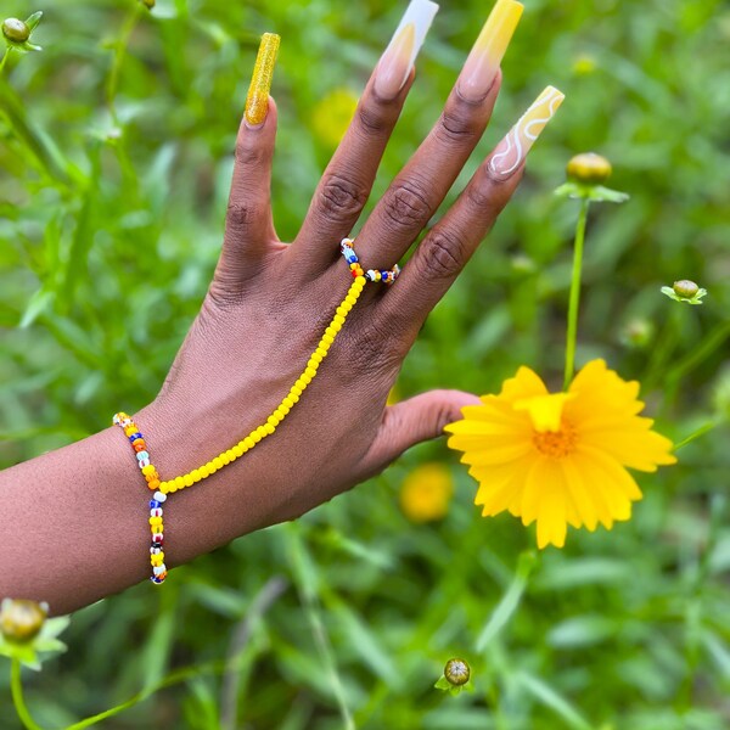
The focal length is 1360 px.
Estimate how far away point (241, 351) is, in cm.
49.2
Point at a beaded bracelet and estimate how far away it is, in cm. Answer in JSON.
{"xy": [257, 431], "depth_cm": 48.5}
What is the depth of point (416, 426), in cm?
51.1
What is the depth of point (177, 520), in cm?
48.3
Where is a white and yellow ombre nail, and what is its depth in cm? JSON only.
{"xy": [524, 133], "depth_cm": 46.4}
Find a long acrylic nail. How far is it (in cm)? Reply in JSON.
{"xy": [262, 80], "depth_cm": 45.6}
